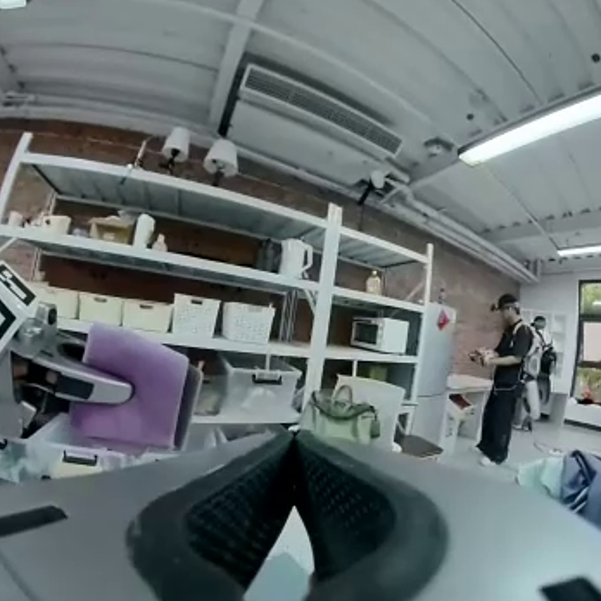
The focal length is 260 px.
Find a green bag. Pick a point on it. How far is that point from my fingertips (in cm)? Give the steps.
Where the fingertips would meet: at (283, 427), depth ≈ 10.7 cm
Green bag: at (332, 417), depth ≈ 149.8 cm
Ahead = object depth - fingertip depth = 149.8 - 10.7 = 139.1 cm
Right of the fingertips ≈ 20.7 cm
Down from the fingertips ≈ 62.8 cm
Total distance = √(ahead² + right² + down²) = √(139.1² + 20.7² + 62.8²) = 154.0 cm
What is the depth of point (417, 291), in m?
2.172
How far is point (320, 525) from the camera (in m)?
0.085
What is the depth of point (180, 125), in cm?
170.3
